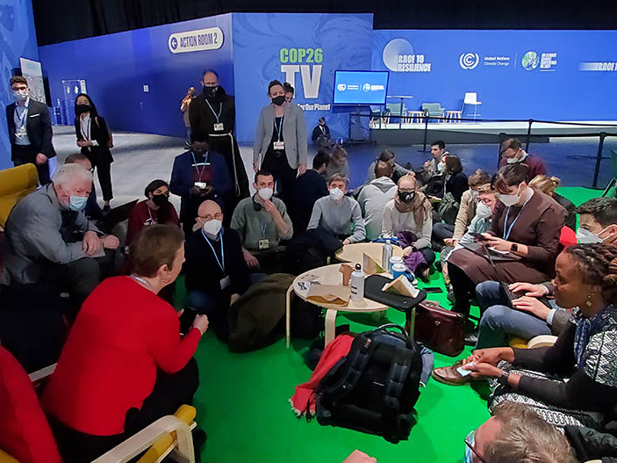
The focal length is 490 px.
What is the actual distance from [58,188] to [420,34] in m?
12.2

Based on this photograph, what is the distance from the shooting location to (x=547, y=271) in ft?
11.5

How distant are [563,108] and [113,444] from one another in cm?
1579

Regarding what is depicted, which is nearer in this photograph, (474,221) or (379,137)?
(474,221)

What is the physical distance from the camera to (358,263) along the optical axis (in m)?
3.76

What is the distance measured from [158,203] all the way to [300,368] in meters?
1.80

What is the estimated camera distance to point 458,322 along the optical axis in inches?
131

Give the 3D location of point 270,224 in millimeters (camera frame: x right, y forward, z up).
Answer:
(-326, 4164, 58)

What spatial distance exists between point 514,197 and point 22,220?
129 inches

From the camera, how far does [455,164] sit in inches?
225

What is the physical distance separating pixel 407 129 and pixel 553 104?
508 centimetres

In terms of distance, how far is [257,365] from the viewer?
3315 millimetres

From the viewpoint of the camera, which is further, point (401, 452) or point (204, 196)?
point (204, 196)

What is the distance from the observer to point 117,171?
919cm

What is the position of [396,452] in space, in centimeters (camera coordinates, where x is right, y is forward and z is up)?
(46, 255, -116)

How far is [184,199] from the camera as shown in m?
4.58

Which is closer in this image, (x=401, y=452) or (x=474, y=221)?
(x=401, y=452)

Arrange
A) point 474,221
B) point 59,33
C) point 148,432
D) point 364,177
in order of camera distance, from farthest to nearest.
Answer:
point 59,33 → point 364,177 → point 474,221 → point 148,432

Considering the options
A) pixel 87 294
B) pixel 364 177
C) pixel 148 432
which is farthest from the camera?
pixel 364 177

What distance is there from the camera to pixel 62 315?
2844 mm

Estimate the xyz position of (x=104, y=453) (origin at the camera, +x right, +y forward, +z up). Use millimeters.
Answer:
(-705, 1645, -769)

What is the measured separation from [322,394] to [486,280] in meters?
1.49

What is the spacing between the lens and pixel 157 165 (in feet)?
31.3
